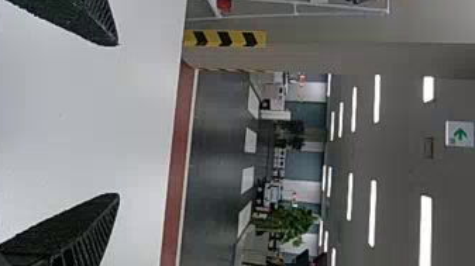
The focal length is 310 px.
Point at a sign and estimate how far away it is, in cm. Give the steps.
Position in the image: (461, 137)
Edge pixels: (460, 121), (460, 147)
Size in pixels = 147 - 121 = 26 px
Real size ≈ 23.1 cm
Distance from the camera = focal length * real size / size in pixels = 310 * 23.1 / 26 = 275.4 cm
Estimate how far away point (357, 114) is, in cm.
846.5
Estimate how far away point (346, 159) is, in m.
9.62
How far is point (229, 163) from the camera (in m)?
5.27
